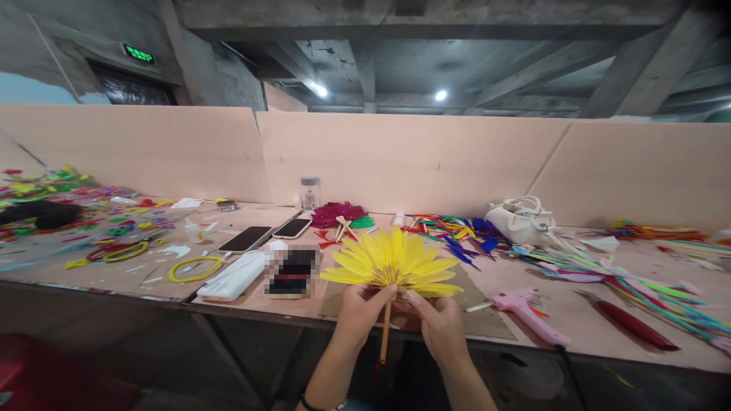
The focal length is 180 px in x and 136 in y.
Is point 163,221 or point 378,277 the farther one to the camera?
point 163,221

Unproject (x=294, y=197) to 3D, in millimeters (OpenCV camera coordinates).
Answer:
(-288, -62, 813)

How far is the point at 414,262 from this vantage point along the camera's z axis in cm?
29.2

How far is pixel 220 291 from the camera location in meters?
0.33

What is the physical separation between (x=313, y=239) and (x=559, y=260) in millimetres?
694

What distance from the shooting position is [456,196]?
2.445 feet

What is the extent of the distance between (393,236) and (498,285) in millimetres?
327

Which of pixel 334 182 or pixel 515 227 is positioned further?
pixel 334 182

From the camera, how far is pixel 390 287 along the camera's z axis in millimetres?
282

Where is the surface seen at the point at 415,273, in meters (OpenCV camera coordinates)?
(0.088, 0.138, 0.289)

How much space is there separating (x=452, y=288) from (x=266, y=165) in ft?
2.67

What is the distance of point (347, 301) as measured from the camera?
0.896 ft

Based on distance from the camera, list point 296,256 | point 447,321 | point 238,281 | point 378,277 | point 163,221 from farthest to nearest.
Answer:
1. point 163,221
2. point 296,256
3. point 238,281
4. point 378,277
5. point 447,321

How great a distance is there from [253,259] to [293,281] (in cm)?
12.9

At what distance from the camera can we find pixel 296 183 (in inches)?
30.83

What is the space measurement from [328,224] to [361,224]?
125 mm

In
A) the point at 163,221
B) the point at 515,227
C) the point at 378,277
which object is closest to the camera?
the point at 378,277

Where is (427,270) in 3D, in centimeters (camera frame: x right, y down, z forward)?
(10.7, 13.0, 28.5)

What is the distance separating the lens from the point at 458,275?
1.443 ft

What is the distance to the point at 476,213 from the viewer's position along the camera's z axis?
781mm

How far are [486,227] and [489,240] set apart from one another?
93mm

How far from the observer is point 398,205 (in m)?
0.80

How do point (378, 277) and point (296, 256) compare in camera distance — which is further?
point (296, 256)
